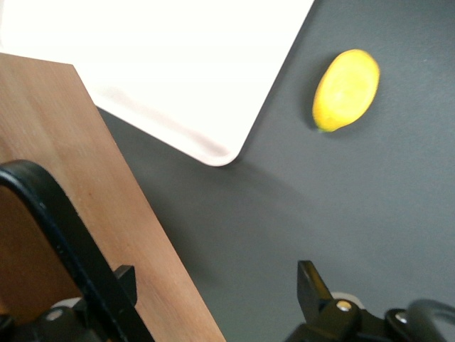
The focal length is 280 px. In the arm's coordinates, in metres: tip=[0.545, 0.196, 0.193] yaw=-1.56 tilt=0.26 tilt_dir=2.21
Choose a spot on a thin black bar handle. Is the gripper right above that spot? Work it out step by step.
Thin black bar handle: pixel (56, 235)
Going straight down, the gripper lands at: (257, 168)
Error right in the image ≈ -0.038 m
Error up in the image ≈ 0.047 m (as if seen from straight overhead; perspective puts the point's pixel below the landing spot)
Image right, in the arm's axes = (cos(yaw), sin(yaw)) = (cos(-1.56), sin(-1.56)) = (0.011, -1.000)
Image up, in the arm's axes = (-sin(yaw), cos(yaw)) = (1.000, 0.011)
Move = error right × image right + error up × image up = -0.038 × (0.011, -1.000) + 0.047 × (1.000, 0.011) = (0.047, 0.039) m
Goal = tip + move = (0.545, 0.196) + (0.047, 0.039) = (0.592, 0.235) m
Length of the move = √(0.047² + 0.039²) = 0.061 m
Lined up (within 0.02 m)? 0.061 ≥ 0.02, so no
